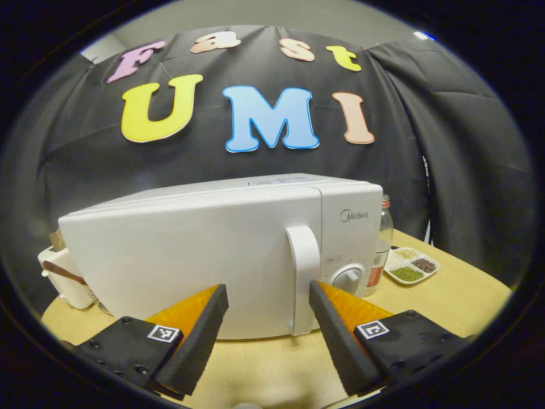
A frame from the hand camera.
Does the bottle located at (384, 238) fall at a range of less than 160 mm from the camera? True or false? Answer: False.
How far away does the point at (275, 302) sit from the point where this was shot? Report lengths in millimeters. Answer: 186 mm.
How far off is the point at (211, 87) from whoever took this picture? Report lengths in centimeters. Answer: 55.4 cm.
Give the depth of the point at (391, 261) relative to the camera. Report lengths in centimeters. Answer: 40.8 cm.
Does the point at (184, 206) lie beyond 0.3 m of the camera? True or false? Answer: False.
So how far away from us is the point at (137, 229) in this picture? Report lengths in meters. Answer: 0.141 m.
